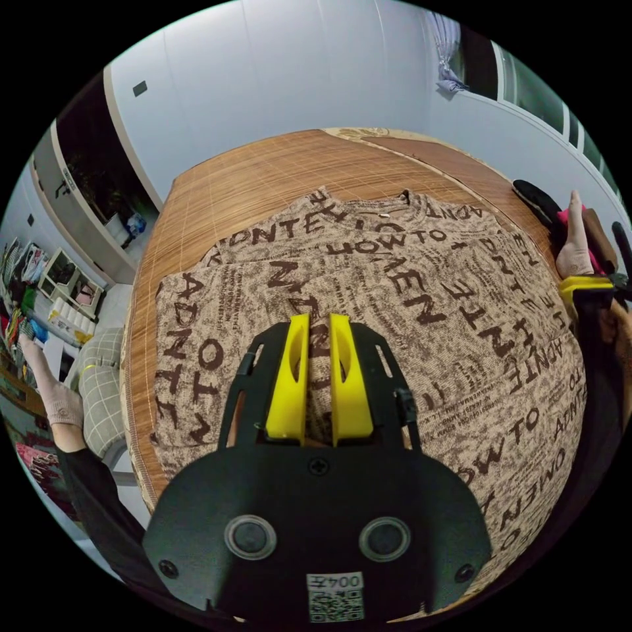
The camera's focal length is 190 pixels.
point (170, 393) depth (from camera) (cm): 15.0
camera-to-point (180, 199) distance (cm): 47.7
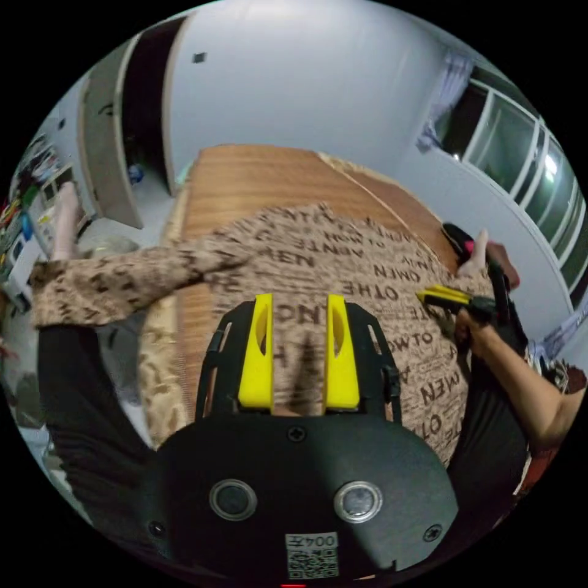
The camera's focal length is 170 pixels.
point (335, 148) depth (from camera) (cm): 155.5
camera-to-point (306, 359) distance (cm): 26.6
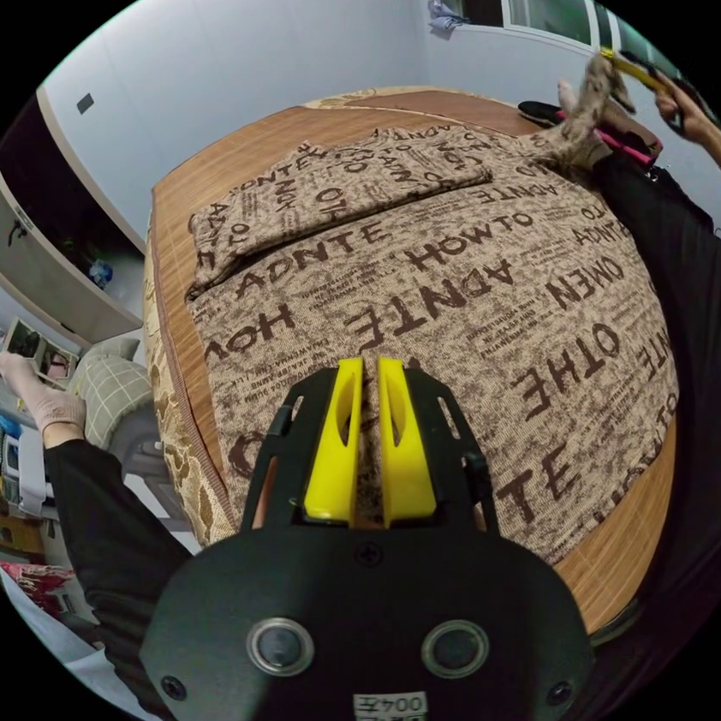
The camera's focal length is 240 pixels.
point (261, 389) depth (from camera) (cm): 21.7
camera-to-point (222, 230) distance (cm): 31.9
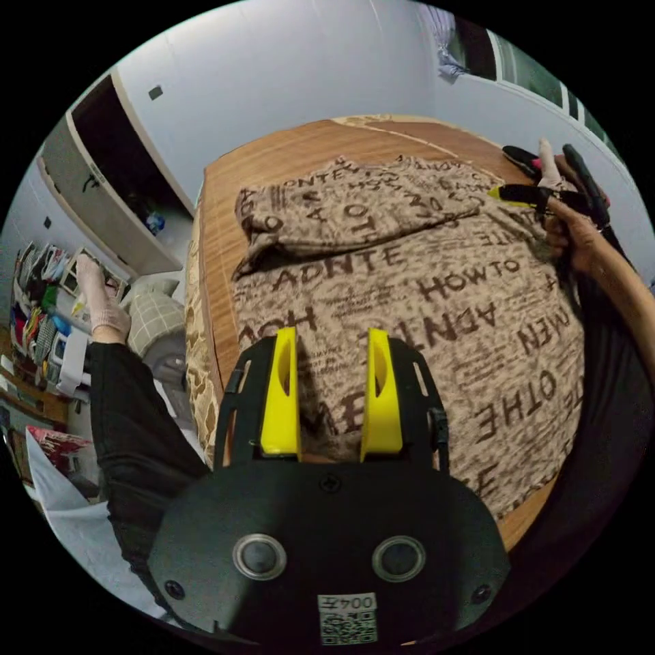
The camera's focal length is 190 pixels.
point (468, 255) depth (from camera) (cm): 25.6
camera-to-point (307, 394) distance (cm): 20.8
